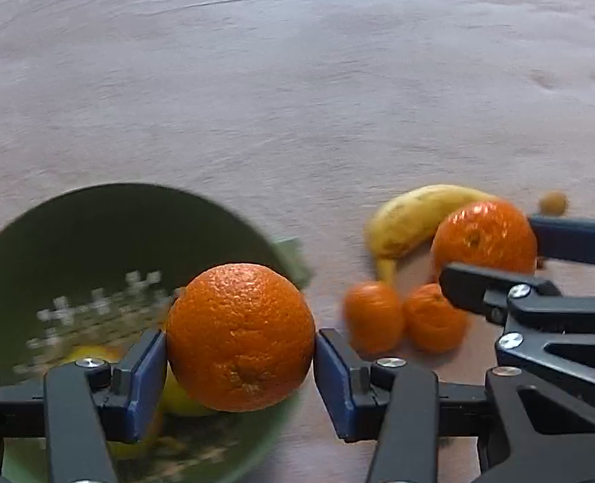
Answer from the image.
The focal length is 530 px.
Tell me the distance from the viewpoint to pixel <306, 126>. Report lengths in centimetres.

47.8 centimetres

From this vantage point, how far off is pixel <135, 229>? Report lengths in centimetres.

32.6 centimetres

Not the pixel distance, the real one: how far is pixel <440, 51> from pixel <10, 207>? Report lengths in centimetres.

49.1 centimetres

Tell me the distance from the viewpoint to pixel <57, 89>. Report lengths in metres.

0.494 metres

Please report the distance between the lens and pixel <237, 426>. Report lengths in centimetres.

30.1 centimetres

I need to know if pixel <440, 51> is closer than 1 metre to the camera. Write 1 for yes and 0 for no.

1

